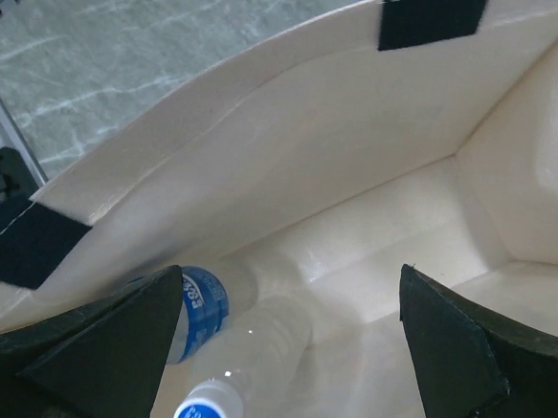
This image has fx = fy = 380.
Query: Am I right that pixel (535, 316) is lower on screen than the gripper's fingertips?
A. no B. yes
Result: B
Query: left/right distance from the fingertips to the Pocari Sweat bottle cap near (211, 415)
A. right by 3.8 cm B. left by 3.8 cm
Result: B
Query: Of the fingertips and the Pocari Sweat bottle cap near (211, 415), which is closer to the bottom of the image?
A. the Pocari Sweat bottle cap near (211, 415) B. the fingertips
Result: A
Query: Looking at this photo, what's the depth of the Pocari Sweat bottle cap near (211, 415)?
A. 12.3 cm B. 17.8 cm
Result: B
